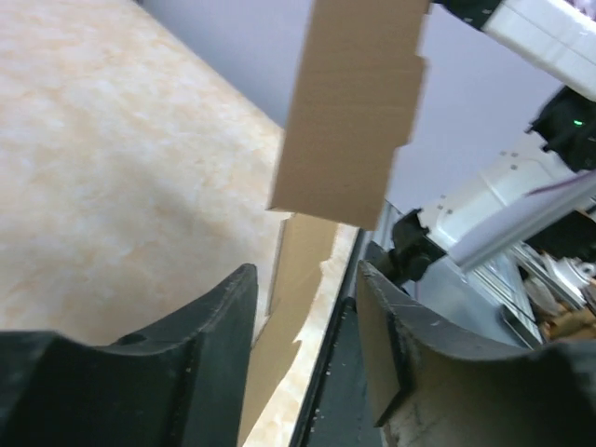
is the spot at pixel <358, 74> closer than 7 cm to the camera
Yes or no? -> No.
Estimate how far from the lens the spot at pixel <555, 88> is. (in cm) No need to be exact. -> 69 cm.
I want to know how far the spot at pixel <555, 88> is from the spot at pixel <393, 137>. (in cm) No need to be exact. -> Close to 76 cm.
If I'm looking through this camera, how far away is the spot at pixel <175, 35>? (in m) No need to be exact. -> The camera is 0.78 m from the spot at pixel <175, 35>.
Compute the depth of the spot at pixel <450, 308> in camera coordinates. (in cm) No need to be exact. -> It's roughly 76 cm from the lens.
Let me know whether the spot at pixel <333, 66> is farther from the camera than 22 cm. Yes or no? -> No.
